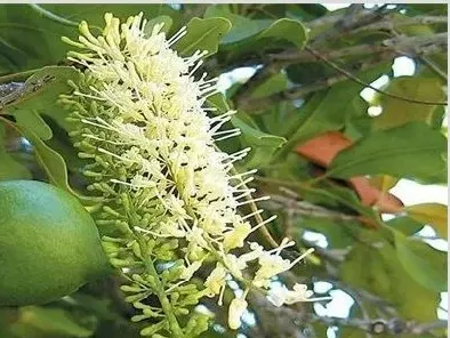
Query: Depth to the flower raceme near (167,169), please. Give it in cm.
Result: 36.9
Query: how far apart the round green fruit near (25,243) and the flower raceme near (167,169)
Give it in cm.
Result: 3.9
